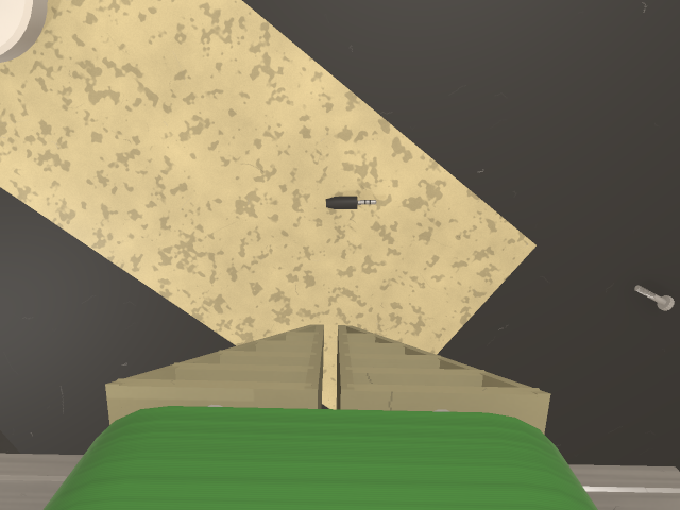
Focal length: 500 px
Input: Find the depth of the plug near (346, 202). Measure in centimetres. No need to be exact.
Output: 36 cm
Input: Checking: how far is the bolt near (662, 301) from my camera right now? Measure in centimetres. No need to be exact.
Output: 39 cm
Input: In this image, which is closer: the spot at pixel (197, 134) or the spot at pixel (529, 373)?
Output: the spot at pixel (197, 134)
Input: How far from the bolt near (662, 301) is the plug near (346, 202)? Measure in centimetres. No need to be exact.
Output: 26 cm
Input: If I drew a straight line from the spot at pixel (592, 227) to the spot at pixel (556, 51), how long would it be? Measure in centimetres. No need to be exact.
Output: 13 cm
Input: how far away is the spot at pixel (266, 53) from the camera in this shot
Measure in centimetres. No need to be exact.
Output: 34 cm
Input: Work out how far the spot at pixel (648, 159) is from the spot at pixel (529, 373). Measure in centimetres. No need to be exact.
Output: 19 cm
